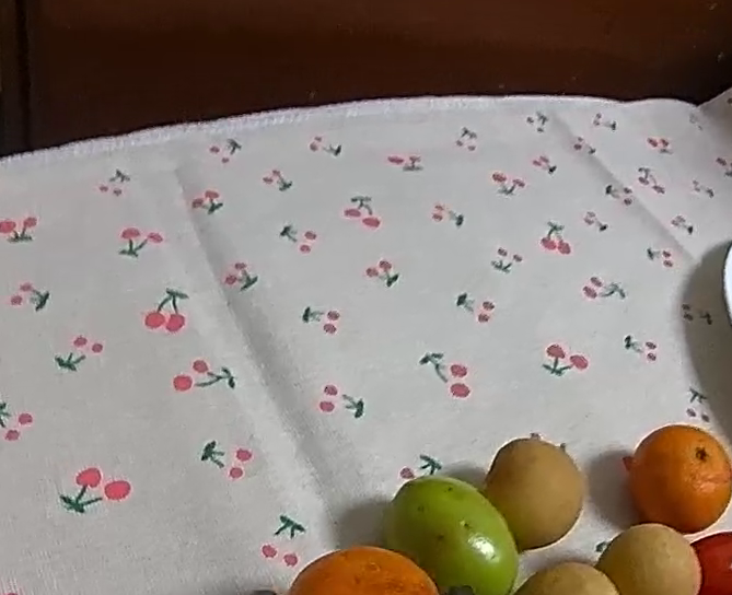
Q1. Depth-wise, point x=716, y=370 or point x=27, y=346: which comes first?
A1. point x=27, y=346

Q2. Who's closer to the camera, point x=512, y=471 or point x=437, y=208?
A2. point x=512, y=471

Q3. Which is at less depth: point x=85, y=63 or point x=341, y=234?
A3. point x=341, y=234

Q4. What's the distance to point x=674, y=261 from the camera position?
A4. 326 mm

